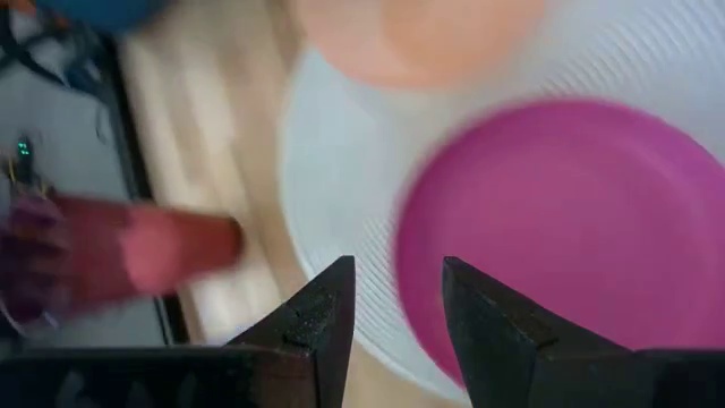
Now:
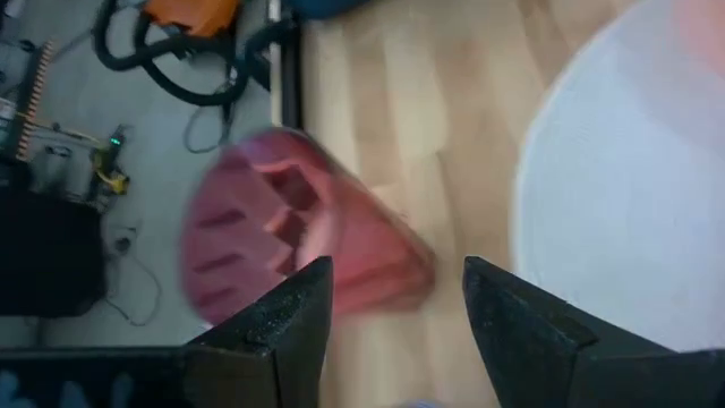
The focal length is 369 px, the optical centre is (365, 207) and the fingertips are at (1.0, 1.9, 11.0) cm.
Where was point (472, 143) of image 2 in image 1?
[251, 132]
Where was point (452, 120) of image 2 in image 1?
[236, 114]
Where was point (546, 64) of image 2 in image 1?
[286, 55]
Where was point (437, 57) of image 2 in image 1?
[218, 55]
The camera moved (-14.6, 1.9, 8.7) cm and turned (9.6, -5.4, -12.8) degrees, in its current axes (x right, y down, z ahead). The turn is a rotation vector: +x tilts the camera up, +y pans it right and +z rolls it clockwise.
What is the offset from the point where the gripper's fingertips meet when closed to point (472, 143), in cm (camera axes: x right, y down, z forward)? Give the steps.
In image 1: (251, 132)
Lens distortion: small
With the camera's turn undone = (251, 132) rotated by (-9.6, 5.4, 12.8) degrees = (302, 177)
Disparity in x = 302 - 472 = -170 px
Pixels from centre = 302 - 365 = -63 px
Depth = (focal length * move right - pixels from centre * move ahead) / disparity = (369 * (-14.6) - (-63) * 8.7) / (-170) = (-5387.4 - (-548.1)) / (-170) = -4839.3 / (-170) = 28.5 cm
Right of the camera = (x - centre x) * depth / focal length = (472 - 365) * 28.5 / 369 = 8.3 cm
Down from the camera = (y - centre y) * depth / focal length = (143 - 207) * 28.5 / 369 = -4.9 cm
From the fingertips = (right, down, depth) - fingertips = (8.3, -4.9, 28.5) - (1.0, 1.9, 11.0) = (7.3, -6.8, 17.5) cm
Between the fingers? no
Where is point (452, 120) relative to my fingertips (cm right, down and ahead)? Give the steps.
In image 1: (236, 114)
Lens distortion: small
With the camera's turn undone = (236, 114) rotated by (-9.6, 5.4, 12.8) degrees = (293, 158)
Disparity in x = 293 - 452 = -159 px
Pixels from centre = 293 - 365 = -72 px
Depth = (focal length * move right - pixels from centre * move ahead) / disparity = (369 * (-14.6) - (-72) * 8.7) / (-159) = (-5387.4 - (-626.4)) / (-159) = -4761 / (-159) = 29.9 cm
Right of the camera = (x - centre x) * depth / focal length = (452 - 365) * 29.9 / 369 = 7.0 cm
Down from the camera = (y - centre y) * depth / focal length = (120 - 207) * 29.9 / 369 = -7.0 cm
From the fingertips = (right, down, depth) - fingertips = (7.0, -7.0, 29.9) - (1.0, 1.9, 11.0) = (6.0, -8.9, 18.9) cm
Between the fingers? no
